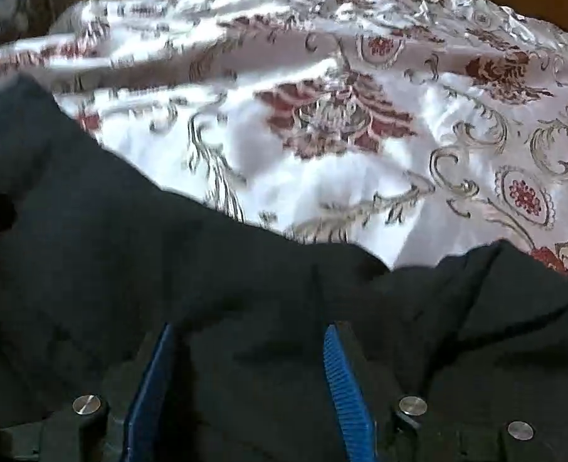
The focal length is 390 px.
From where the picture was taken, the surface at (x=116, y=235) is about 0.134 m away.
Of the surface at (x=321, y=74) and the surface at (x=496, y=70), the one farther from the camera is the surface at (x=496, y=70).
The estimated distance from the surface at (x=164, y=161) to the surface at (x=236, y=383) is 0.212 m.
Of the surface at (x=164, y=161) and the surface at (x=314, y=63), the one farther from the camera is the surface at (x=314, y=63).
As for the surface at (x=236, y=383) and the surface at (x=185, y=48), the farther away is the surface at (x=185, y=48).
